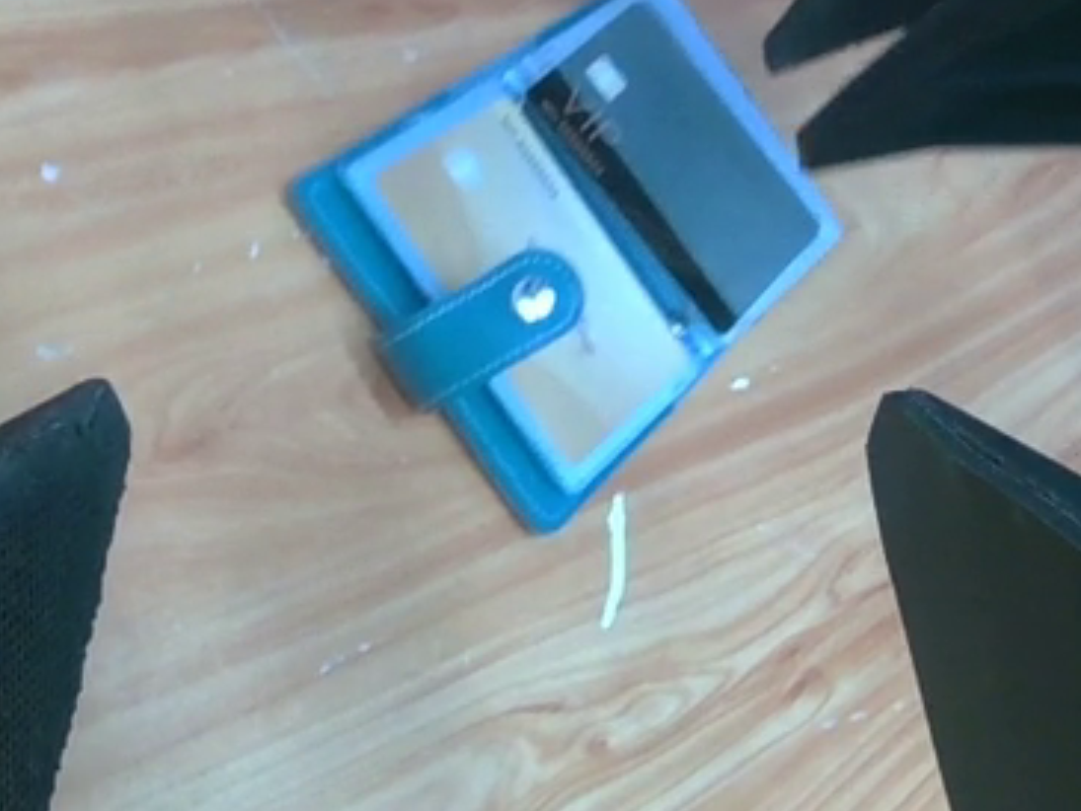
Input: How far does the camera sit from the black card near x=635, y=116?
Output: 35.6 cm
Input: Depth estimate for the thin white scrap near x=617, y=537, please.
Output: 32.1 cm
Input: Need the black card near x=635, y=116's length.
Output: 8.4 cm
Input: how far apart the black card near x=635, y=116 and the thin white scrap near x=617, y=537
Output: 11.5 cm
